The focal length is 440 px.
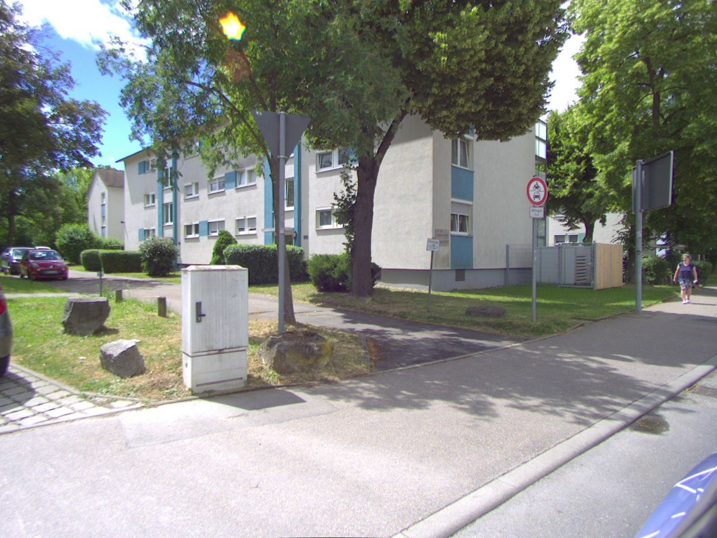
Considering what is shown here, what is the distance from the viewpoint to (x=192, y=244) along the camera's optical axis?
29.5 meters

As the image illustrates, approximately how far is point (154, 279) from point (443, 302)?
582 inches

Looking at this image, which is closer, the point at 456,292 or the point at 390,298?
the point at 390,298

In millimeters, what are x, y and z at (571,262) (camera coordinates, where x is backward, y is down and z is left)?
(-20442, -302, -9447)

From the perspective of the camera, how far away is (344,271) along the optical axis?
14955 millimetres

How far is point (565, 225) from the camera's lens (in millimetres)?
43554

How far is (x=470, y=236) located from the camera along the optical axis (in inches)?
736

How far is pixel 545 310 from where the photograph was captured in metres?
11.4

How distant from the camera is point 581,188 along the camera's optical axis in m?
31.0

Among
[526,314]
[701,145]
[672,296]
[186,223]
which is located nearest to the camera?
[526,314]

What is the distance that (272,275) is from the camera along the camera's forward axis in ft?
60.5

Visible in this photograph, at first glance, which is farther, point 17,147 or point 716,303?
point 17,147

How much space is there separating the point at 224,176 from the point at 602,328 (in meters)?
22.7

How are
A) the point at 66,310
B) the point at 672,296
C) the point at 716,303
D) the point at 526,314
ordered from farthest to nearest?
the point at 672,296 > the point at 716,303 > the point at 526,314 > the point at 66,310

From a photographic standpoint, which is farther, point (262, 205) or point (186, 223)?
point (186, 223)

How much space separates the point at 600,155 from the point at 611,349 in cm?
1761

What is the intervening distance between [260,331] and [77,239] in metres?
35.9

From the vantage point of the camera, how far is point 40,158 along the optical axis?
22061 mm

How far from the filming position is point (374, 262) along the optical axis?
16051 mm

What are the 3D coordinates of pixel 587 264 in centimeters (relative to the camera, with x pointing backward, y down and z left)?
(-2123, -22, -1054)

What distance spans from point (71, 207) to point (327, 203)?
212 ft

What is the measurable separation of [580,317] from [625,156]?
15241 mm

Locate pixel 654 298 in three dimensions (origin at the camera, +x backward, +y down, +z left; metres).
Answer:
(-15.36, 0.94, -9.79)
